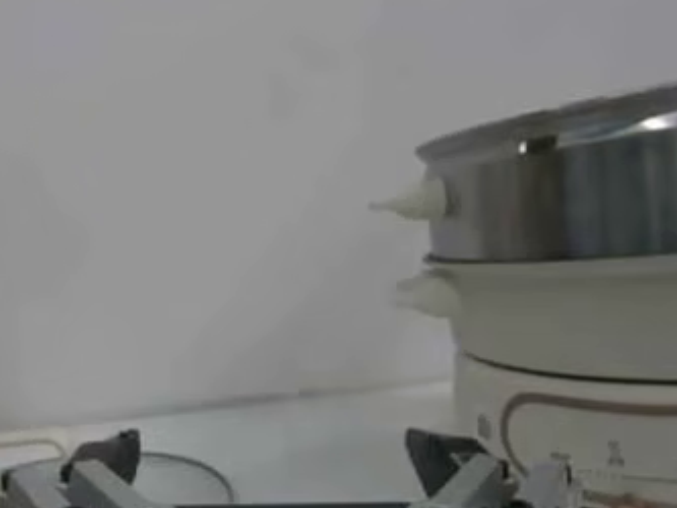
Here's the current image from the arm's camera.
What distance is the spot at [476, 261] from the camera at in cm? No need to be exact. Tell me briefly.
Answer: The spot at [476, 261] appears at a camera distance of 39 cm.
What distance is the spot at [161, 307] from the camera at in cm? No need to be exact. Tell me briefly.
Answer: The spot at [161, 307] appears at a camera distance of 70 cm.
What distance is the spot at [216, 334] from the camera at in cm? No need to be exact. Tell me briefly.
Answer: The spot at [216, 334] appears at a camera distance of 71 cm.
